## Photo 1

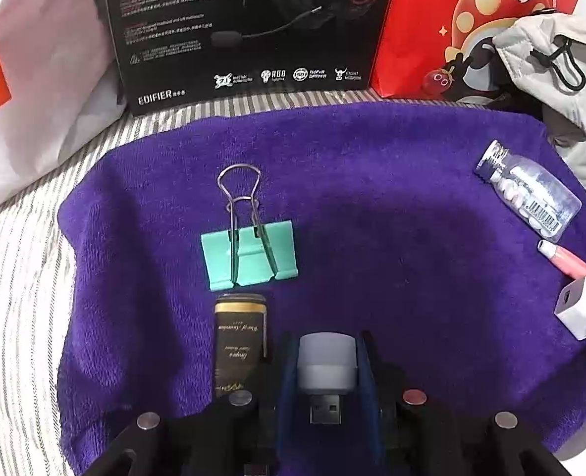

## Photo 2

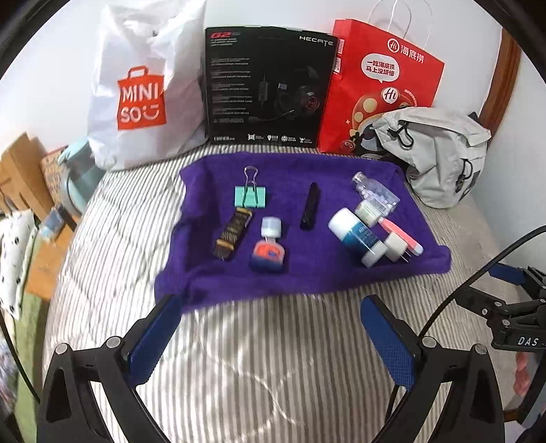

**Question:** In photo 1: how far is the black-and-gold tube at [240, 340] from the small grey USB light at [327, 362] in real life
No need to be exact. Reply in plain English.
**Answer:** They're about 4 centimeters apart.

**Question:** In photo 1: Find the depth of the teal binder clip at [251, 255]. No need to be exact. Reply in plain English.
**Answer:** The depth is 14 centimeters.

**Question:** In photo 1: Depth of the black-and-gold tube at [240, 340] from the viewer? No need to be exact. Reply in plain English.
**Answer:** Somewhere near 12 centimeters.

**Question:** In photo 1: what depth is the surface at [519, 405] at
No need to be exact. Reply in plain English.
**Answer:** It's about 11 centimeters away.

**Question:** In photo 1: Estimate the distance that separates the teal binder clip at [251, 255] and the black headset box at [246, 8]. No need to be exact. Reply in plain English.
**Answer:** Close to 18 centimeters.

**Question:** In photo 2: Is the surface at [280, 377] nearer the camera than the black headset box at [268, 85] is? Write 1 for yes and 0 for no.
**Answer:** 1

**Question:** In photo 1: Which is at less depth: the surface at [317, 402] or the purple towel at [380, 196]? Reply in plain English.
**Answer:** That's the surface at [317, 402].

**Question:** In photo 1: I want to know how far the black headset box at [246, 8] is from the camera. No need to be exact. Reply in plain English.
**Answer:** Roughly 17 centimeters.

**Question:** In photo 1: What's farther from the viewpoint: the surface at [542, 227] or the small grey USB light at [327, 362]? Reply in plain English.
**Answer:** The surface at [542, 227], I'd say.

